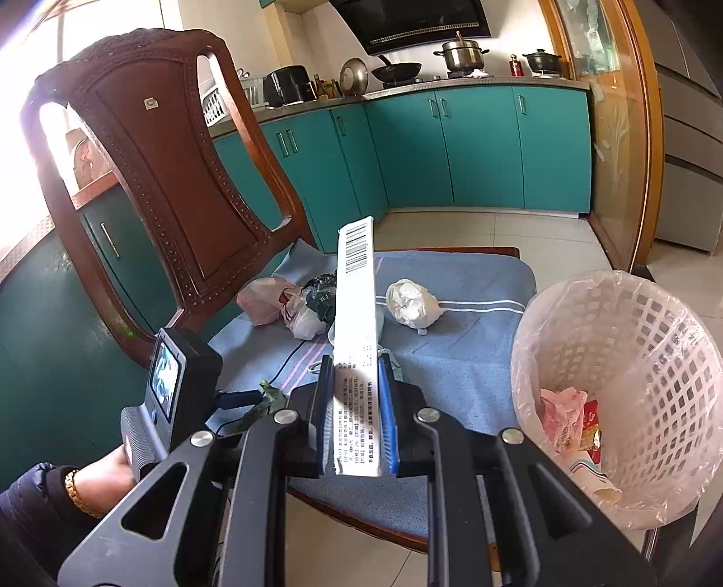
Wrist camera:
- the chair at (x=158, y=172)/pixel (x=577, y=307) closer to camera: Pixel (x=577, y=307).
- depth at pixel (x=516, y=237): 1216 millimeters.
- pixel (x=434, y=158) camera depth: 1394 millimeters.
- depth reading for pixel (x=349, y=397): 109 millimeters.
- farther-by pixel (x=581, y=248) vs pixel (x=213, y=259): 629 millimeters.
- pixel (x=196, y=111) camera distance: 334 millimeters.
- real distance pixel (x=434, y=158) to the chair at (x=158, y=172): 1436 millimeters.
